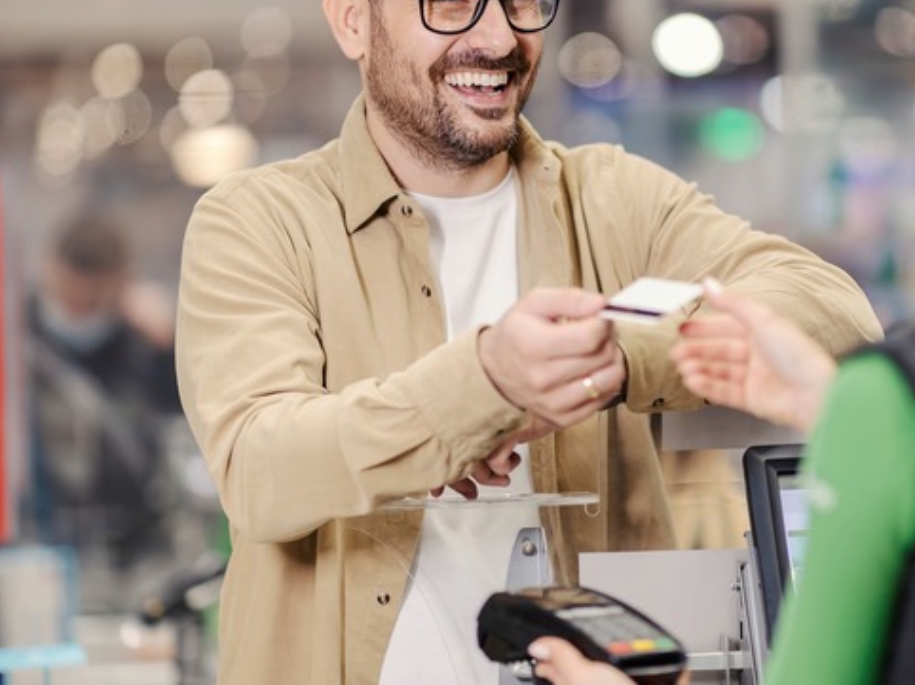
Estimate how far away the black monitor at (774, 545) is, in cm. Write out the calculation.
Edges: (759, 446), (768, 645)
Actual span: about 18.6 cm
Span in the image = sqrt((768 - 759)^2 + (645 - 446)^2) = 199 px
Focal length: about 1920 px
Distance from the camera = focal length * actual span / span in the image = 1920 * 18.6 / 199 = 179.5 cm
